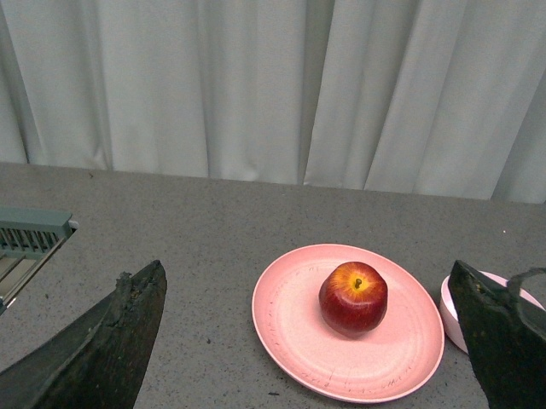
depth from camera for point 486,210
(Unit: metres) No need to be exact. It's about 0.68 metres away.
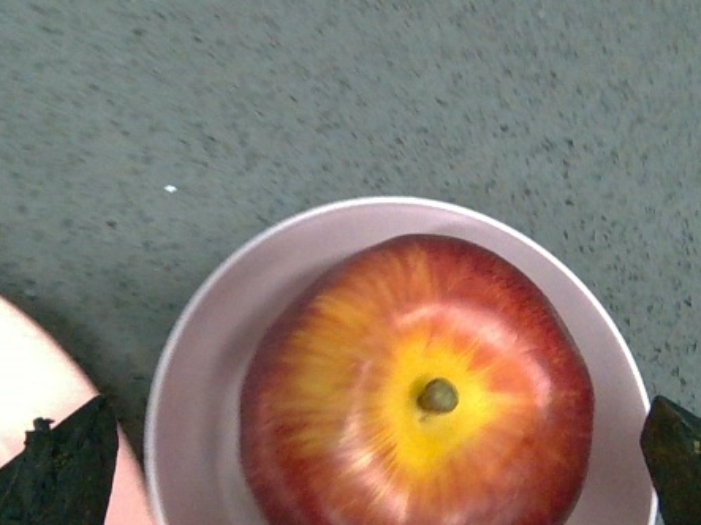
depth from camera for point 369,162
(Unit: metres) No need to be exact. It's about 0.23 metres away.
